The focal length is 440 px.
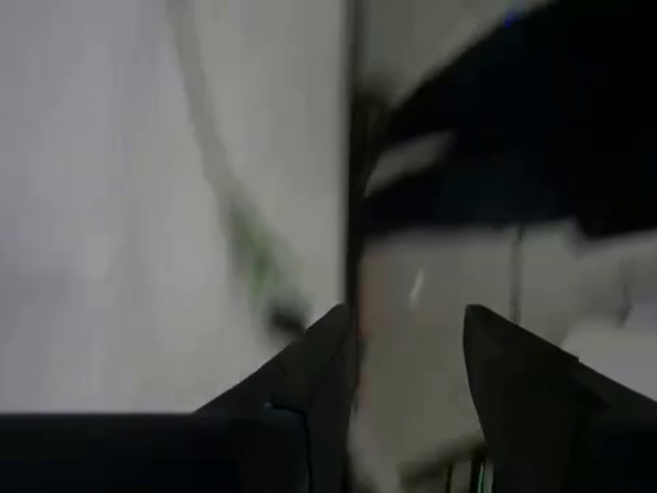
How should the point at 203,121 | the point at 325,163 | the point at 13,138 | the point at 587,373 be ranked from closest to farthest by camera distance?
1. the point at 587,373
2. the point at 13,138
3. the point at 203,121
4. the point at 325,163

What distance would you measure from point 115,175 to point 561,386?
348 millimetres

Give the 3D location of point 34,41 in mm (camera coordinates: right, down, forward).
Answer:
(-193, -135, 313)

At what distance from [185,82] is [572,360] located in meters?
0.370

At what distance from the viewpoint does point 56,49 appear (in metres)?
0.320

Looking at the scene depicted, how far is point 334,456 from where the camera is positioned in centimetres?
7.9

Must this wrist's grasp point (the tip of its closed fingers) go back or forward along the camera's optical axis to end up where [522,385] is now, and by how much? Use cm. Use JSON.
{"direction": "back", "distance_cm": 3.6}

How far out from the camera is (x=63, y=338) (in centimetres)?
32.6

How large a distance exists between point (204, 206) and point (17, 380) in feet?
0.573

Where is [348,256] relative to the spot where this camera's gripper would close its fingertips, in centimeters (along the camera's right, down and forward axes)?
(0.1, -0.9, 37.2)

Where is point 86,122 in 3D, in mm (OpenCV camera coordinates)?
(-170, -88, 331)

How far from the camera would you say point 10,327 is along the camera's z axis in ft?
1.012

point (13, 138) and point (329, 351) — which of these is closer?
point (329, 351)

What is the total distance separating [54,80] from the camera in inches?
12.58

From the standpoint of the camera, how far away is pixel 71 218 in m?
0.328

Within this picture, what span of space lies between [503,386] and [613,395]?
0.022 metres

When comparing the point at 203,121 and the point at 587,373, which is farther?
the point at 203,121

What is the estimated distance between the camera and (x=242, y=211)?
0.404 m

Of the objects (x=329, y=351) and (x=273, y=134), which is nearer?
(x=329, y=351)

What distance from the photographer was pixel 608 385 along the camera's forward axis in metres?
0.062

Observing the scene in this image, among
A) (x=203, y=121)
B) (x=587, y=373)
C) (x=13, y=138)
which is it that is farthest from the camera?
(x=203, y=121)

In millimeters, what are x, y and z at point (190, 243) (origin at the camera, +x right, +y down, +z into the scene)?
(-112, -3, 377)

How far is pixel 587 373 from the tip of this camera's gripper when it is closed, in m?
0.046

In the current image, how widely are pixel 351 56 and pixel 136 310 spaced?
326 mm

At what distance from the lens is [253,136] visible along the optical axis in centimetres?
40.9

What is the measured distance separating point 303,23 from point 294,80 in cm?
5.7

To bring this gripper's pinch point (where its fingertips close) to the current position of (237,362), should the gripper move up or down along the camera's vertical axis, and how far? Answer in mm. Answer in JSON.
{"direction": "down", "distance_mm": 83}
